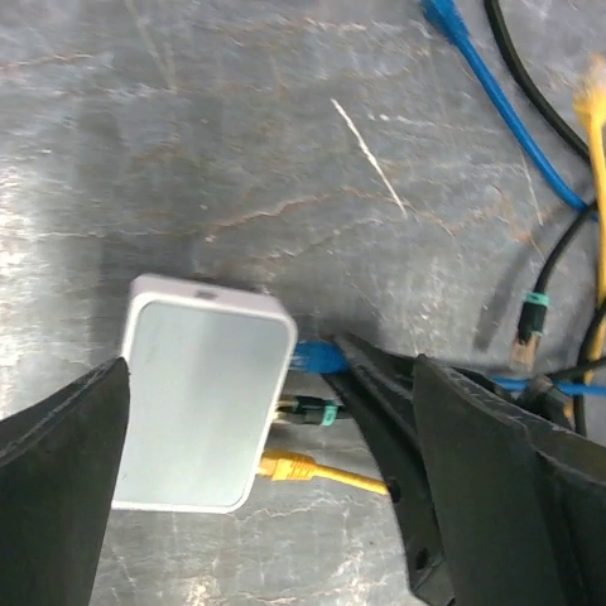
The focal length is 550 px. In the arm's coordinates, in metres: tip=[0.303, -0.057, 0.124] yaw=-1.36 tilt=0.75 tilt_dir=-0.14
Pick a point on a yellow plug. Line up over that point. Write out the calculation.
Yellow plug: pixel (284, 466)
Spot straight below the gripper: (216, 319)
Error right in the picture ≈ 0.037 m
Error up in the picture ≈ -0.081 m
Picture right, in the arm's axes = (cos(yaw), sin(yaw)) = (cos(-1.36), sin(-1.36)) = (0.209, -0.978)
Picture up, in the arm's axes = (-sin(yaw), cos(yaw)) = (0.978, 0.209)
Move = error right × picture right + error up × picture up = 0.037 × (0.209, -0.978) + (-0.081) × (0.978, 0.209) = (-0.071, -0.053) m
New position = tip + move = (0.303, -0.057) + (-0.071, -0.053) = (0.232, -0.110) m
Length of the move = √((-0.071)² + (-0.053)²) = 0.089 m
Lined up already (within 0.02 m)? 0.089 ≥ 0.02, so no
